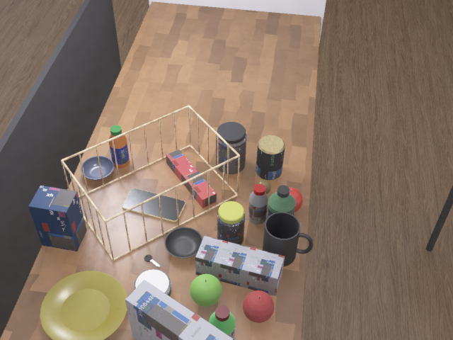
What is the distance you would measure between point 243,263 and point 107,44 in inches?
52.15

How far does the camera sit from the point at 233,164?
63.80 inches

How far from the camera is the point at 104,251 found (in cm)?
146.4

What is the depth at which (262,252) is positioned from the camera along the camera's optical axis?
1.38 metres

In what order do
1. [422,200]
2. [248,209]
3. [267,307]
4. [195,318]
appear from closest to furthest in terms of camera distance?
[195,318]
[267,307]
[248,209]
[422,200]

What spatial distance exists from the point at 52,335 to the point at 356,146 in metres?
2.04

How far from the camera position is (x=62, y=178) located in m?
2.03

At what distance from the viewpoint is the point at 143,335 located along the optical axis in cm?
125.7

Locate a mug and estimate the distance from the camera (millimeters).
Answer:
(284, 229), 1463 millimeters

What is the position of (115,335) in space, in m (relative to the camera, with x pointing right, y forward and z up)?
(-0.248, 1.307, -0.367)

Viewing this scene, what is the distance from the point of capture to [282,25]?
2192mm

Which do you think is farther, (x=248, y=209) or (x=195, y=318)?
(x=248, y=209)

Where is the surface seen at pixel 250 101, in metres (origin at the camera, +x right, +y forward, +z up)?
(0.076, 1.881, 0.218)

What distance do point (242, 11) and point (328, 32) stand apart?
156.2 cm

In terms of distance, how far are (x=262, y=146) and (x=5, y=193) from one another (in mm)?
714

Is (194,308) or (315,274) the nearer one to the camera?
(194,308)

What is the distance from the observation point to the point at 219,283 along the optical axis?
4.410ft

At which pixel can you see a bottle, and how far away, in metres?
(257,205), 1.476 metres

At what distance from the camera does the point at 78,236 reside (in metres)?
1.45
